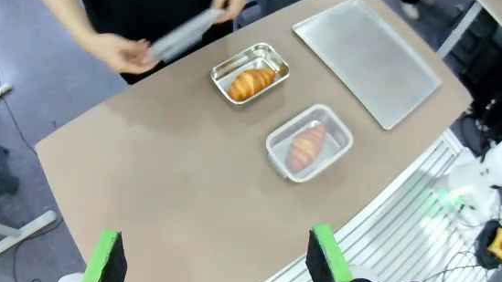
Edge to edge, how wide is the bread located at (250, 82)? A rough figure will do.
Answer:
about 6 centimeters
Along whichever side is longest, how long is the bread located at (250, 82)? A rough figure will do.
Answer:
about 13 centimeters
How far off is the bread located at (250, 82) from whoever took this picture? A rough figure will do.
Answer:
about 81 centimeters
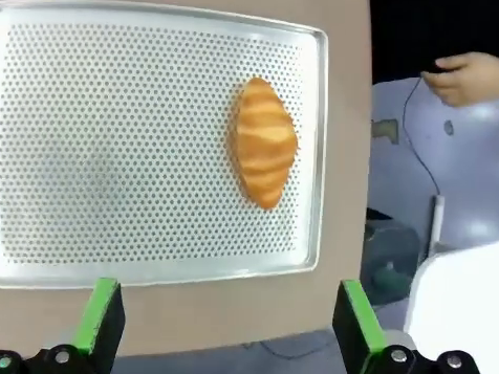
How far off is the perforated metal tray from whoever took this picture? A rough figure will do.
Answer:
about 39 centimeters
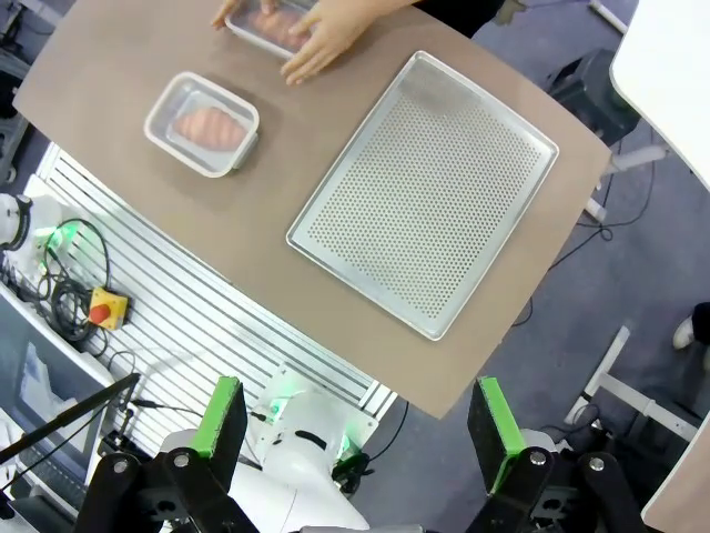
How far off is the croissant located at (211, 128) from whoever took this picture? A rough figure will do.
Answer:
about 63 centimeters
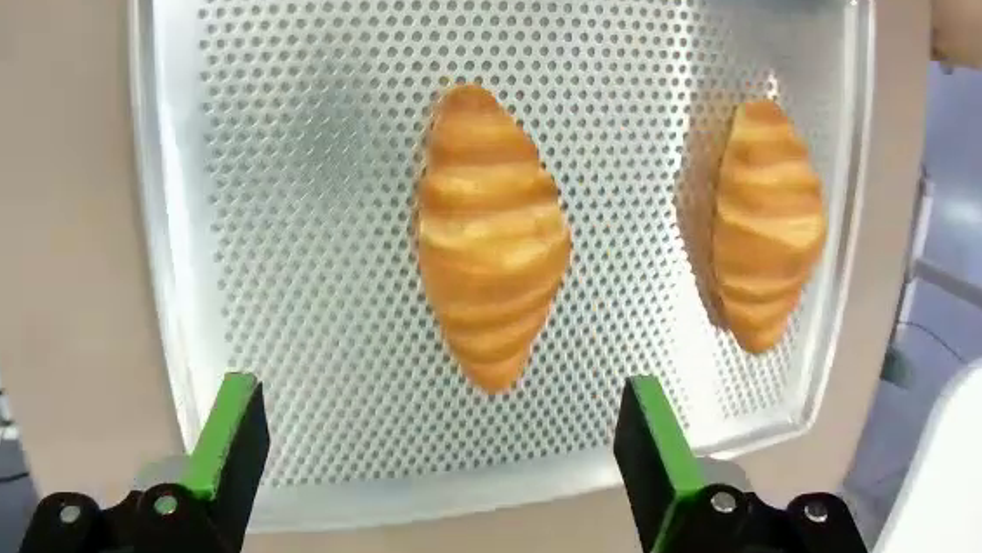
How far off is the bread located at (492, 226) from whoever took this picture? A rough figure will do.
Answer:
about 26 centimeters
